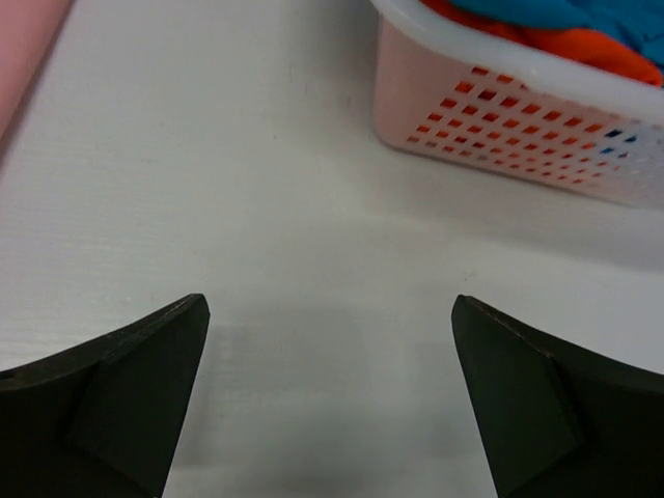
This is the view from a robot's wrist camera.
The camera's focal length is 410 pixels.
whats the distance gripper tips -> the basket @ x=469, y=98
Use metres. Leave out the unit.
0.107
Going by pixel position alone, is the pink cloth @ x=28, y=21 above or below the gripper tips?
above
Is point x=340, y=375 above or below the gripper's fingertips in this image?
below
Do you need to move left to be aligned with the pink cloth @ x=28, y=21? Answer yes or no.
yes
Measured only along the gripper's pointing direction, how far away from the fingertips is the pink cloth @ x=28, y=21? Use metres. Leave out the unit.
0.147
